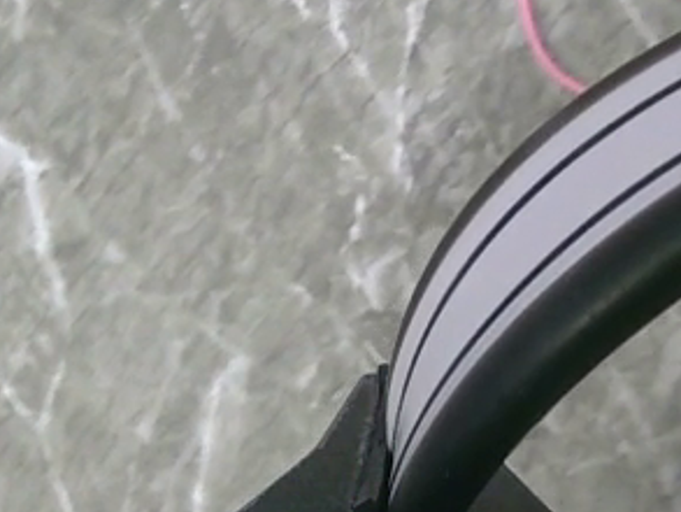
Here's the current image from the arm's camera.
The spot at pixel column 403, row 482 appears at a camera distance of 9 cm.
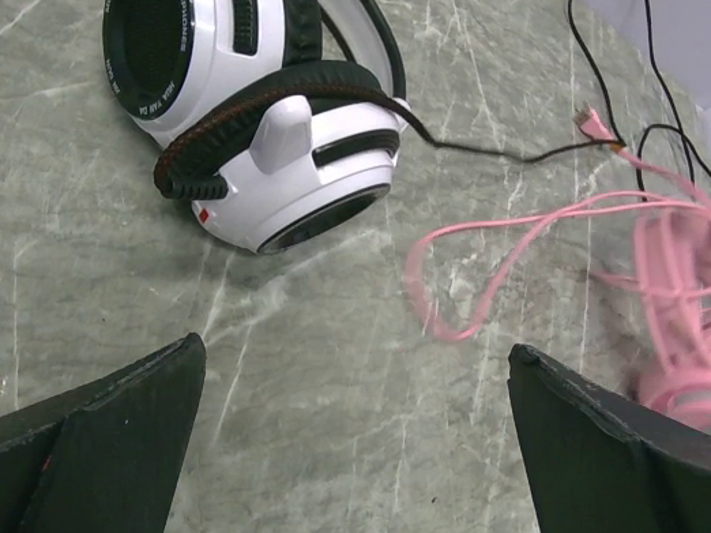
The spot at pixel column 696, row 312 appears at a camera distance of 39 cm.
